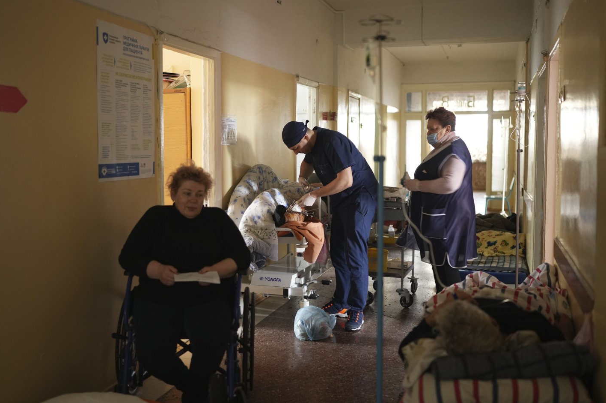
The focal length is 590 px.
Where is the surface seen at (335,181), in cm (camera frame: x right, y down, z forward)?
(21, -13, 375)

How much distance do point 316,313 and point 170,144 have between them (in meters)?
1.56

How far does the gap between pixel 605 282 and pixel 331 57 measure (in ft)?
18.4

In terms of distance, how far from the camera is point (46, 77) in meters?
2.44

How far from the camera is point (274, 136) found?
5.16m

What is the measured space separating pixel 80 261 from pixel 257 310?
1930 mm

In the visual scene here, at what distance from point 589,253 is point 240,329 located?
2398 millimetres

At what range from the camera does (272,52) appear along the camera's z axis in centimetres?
509

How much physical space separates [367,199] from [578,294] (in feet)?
6.21

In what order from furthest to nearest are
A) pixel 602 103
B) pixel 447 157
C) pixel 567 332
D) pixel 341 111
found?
pixel 341 111 > pixel 447 157 > pixel 567 332 > pixel 602 103

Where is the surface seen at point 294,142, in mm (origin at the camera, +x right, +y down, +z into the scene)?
(-53, -380, 3778)

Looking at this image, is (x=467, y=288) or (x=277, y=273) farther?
(x=277, y=273)

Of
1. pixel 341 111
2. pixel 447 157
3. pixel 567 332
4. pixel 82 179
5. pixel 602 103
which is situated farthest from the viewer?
pixel 341 111

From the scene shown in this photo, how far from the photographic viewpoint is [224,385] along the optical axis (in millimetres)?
2452

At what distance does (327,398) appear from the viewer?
2914mm

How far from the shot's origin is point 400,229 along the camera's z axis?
16.5ft

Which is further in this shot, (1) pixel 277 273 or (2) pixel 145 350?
(1) pixel 277 273

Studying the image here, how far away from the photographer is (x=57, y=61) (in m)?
2.50

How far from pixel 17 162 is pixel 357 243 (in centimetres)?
221

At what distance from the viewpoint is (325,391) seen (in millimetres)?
3001

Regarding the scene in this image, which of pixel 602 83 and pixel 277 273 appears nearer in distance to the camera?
pixel 602 83

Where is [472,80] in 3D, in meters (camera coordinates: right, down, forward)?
(3.29, -2.34, 11.48)

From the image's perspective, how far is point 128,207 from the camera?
3.07 metres
